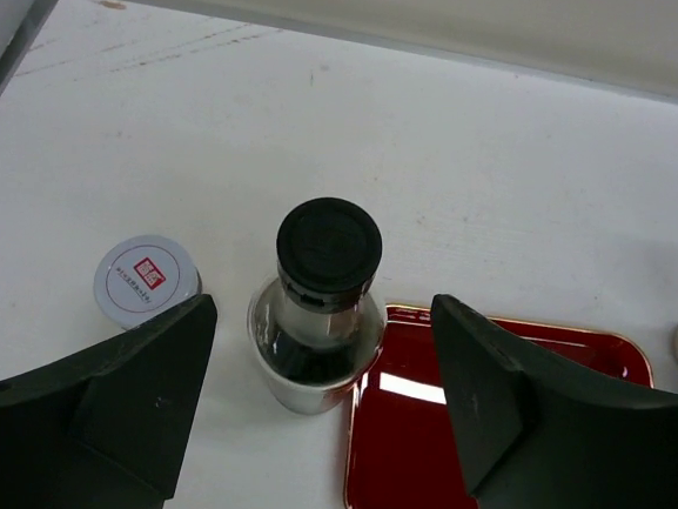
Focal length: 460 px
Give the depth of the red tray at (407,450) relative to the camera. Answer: About 343 mm.
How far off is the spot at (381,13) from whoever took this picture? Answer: Close to 518 mm.
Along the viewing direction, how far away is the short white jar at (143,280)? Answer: Around 282 mm.
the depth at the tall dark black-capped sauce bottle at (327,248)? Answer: Its depth is about 135 mm.
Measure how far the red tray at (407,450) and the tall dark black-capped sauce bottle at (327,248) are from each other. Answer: 262 mm or so.
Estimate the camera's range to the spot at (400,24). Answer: It's roughly 524 mm from the lens.
